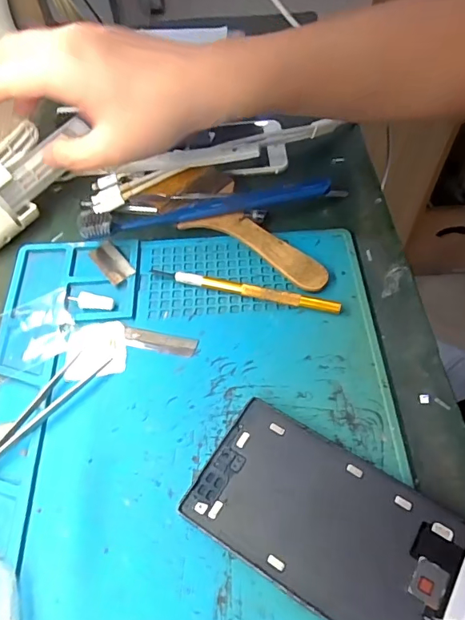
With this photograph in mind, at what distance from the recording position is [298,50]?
276 millimetres

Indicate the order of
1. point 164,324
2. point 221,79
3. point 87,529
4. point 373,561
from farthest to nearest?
point 164,324 → point 221,79 → point 87,529 → point 373,561

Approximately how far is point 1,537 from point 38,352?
108 mm

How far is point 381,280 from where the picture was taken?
1.061 ft

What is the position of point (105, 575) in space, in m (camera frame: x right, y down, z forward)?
(-0.065, 0.136, 0.231)

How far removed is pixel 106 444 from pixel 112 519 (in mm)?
42

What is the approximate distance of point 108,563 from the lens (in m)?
0.234

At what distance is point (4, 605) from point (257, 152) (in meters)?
0.314

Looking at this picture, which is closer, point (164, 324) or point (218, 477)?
point (218, 477)

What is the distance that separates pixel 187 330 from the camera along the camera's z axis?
0.307 m

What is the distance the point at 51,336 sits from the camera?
0.995ft

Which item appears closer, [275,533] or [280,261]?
[275,533]

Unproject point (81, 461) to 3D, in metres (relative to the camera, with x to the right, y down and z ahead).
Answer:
(-0.087, 0.088, 0.263)

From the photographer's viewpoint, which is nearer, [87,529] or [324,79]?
[87,529]

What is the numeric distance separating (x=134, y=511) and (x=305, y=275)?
0.183 metres

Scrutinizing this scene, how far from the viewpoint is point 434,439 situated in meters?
0.261

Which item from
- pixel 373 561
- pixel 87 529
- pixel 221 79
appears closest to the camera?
pixel 373 561

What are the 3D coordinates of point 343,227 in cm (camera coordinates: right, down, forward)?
(8.5, -6.2, 34.8)

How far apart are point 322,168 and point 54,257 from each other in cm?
22.8

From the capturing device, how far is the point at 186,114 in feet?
0.902

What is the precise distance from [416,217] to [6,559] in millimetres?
1051

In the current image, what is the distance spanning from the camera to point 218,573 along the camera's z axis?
8.96 inches

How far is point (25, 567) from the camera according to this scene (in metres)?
0.234
